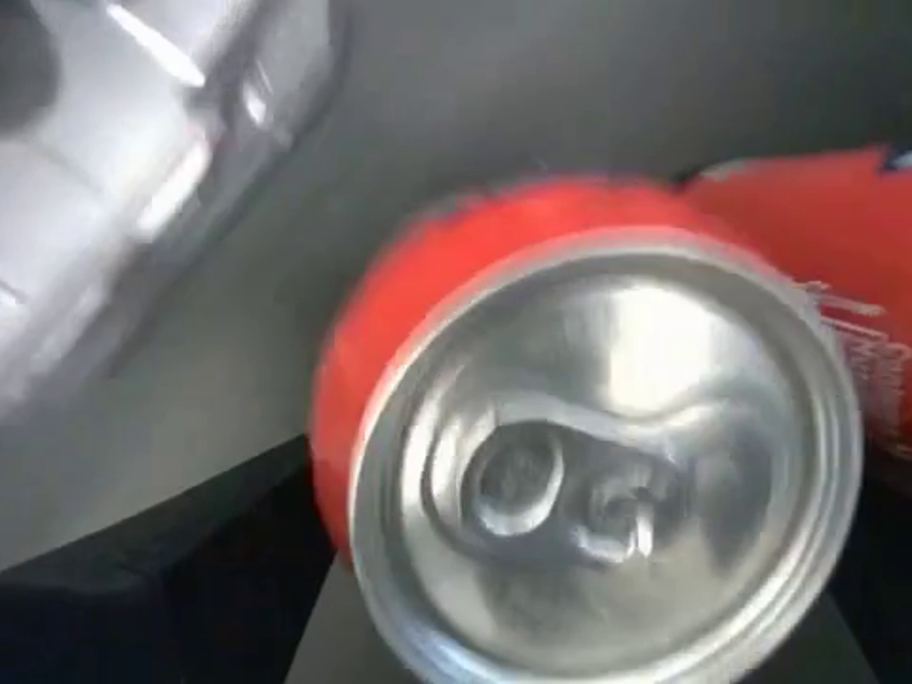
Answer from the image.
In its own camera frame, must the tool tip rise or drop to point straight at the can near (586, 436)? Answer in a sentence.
That's a move up.
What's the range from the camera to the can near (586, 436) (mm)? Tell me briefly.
69 mm, roughly.
